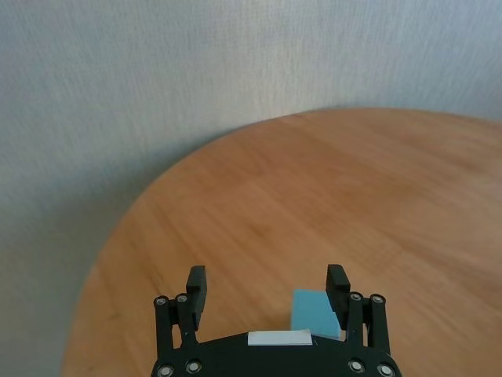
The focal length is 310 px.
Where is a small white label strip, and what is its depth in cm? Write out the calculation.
Pixel: (299, 337)
Endpoints: (248, 337), (311, 337)
Span in pixels = 311 - 248 = 63 px
True span ~ 2.3 cm
Depth = focal length * true span / span in pixels = 310 * 2.3 / 63 = 11.3 cm
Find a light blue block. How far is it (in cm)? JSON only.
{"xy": [312, 313], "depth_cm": 19.5}
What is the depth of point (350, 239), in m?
0.279
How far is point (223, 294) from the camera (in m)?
0.246
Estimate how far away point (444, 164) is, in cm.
35.1
